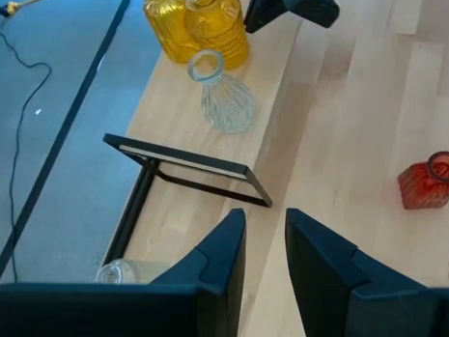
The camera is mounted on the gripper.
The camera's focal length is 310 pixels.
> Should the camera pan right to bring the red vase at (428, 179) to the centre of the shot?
yes
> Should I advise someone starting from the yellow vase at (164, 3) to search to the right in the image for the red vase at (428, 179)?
yes
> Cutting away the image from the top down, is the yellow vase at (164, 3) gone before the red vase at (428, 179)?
yes
